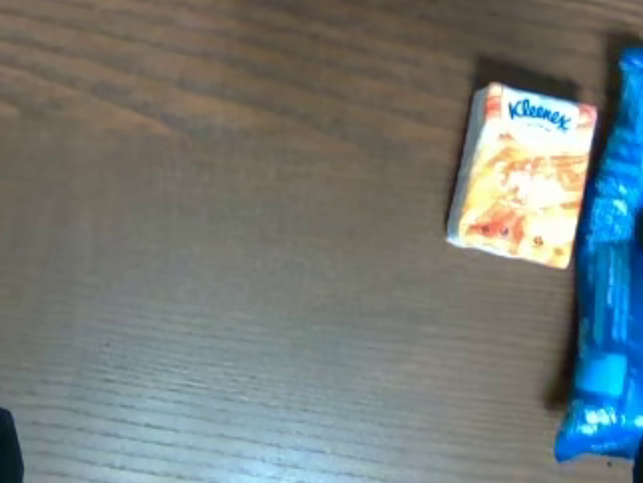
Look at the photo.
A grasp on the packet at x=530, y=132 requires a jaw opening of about five centimetres.
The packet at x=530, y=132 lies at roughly twenty-eight centimetres from the camera.
